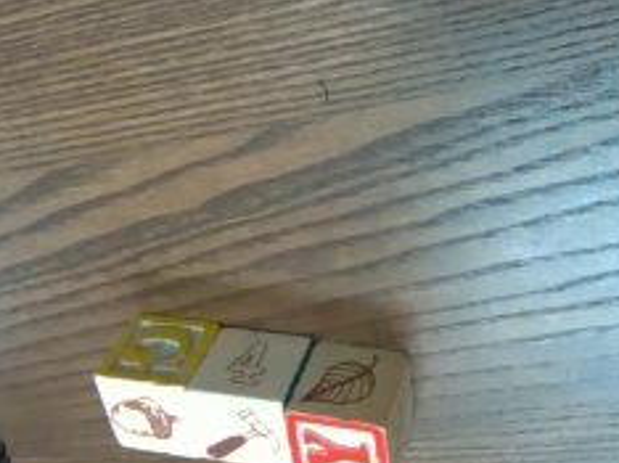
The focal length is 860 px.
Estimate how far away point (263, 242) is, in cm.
25.1
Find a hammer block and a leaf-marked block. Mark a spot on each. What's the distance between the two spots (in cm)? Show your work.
Hammer block: at (255, 358), depth: about 25.9 cm
Leaf-marked block: at (350, 408), depth: about 24.1 cm
Gap across the image: about 3.1 cm
Depth gap = 25.9 - 24.1 = 1.8 cm
Distance = sqrt(gap across the image^2 + depth gap^2) = sqrt(3.1^2 + 1.8^2) = 3.6 cm
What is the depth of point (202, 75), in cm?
22.6
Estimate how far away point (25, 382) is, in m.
0.32
